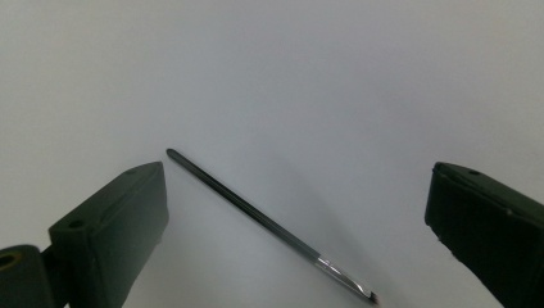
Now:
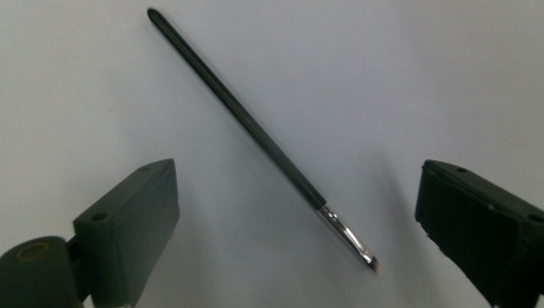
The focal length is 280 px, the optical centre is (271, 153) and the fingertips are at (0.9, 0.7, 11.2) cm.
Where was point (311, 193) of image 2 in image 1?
[305, 249]
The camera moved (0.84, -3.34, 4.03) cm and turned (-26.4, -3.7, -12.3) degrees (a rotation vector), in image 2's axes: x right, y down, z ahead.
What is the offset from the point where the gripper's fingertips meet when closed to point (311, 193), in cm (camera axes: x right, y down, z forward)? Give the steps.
In image 1: (305, 249)
Lens distortion: small
With the camera's turn undone = (305, 249) rotated by (26.4, 3.7, 12.3) degrees = (315, 124)
Shift in y = 124 - 193 = -69 px
Pixels from centre = 124 - 153 = -29 px
Depth = (focal length * move down - pixels from centre * move ahead) / shift = (280 * (-3.34) - (-29) * 4.03) / (-69) = (-935.2 - (-116.87)) / (-69) = -818.33 / (-69) = 11.9 cm
Right of the camera = (x - centre x) * depth / focal length = (311 - 271) * 11.9 / 280 = 1.7 cm
Down from the camera = (y - centre y) * depth / focal length = (193 - 153) * 11.9 / 280 = 1.7 cm
From the fingertips = (right, down, depth) - fingertips = (1.7, 1.7, 11.9) - (0.9, 0.7, 11.2) = (0.8, 1.0, 0.7) cm
Is that point where the fingertips would close? maybe
